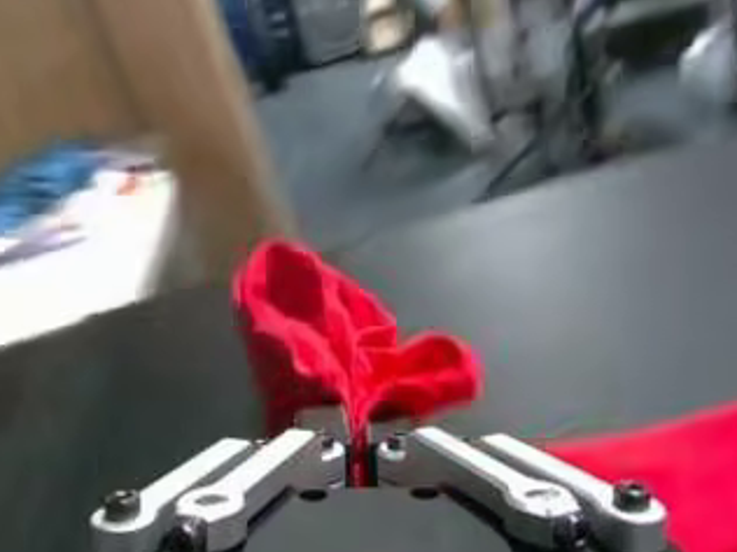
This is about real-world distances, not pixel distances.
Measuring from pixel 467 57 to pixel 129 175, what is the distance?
276.1 centimetres

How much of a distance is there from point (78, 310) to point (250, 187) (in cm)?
41.7

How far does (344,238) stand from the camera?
9.146 ft

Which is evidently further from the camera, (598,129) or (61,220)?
(598,129)

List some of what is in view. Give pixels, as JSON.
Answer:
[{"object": "red cloth", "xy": [327, 345]}]

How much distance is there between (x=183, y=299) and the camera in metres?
0.610

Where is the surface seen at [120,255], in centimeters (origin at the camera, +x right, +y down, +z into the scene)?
(-26.6, -2.3, 80.3)

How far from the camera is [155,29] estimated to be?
1077 mm

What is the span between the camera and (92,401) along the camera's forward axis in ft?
1.644

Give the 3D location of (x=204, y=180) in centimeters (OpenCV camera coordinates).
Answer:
(-25.5, -14.7, 116.3)

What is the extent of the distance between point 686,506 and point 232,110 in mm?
806

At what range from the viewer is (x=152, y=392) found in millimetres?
494

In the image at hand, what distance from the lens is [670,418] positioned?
358 mm

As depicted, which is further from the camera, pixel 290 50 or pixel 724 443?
pixel 290 50

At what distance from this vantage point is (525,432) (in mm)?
372

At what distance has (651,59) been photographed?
3.752m

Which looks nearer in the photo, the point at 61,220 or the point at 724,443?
the point at 724,443

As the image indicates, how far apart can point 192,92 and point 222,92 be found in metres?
0.107
